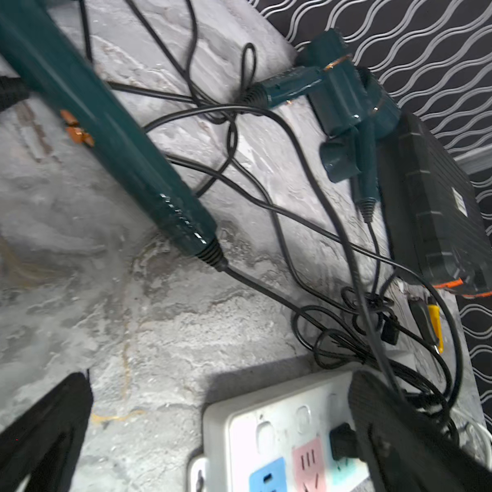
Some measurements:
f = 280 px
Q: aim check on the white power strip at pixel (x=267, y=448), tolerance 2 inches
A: nope
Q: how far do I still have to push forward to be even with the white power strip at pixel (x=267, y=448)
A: 3.8 centimeters from the fingertips.
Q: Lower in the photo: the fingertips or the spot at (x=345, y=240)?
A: The fingertips are lower in the photo.
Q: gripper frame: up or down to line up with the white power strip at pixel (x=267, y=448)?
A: Go down.
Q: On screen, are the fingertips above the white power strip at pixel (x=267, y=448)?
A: Yep.
